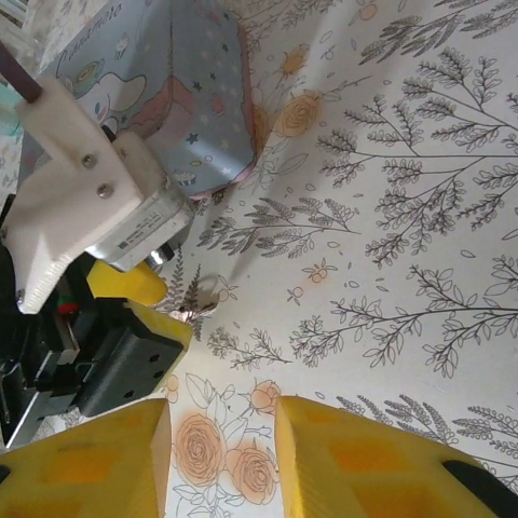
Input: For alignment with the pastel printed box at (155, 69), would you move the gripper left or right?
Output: Left.
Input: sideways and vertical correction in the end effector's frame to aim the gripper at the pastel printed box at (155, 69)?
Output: 3.3 cm left / 6.8 cm up.
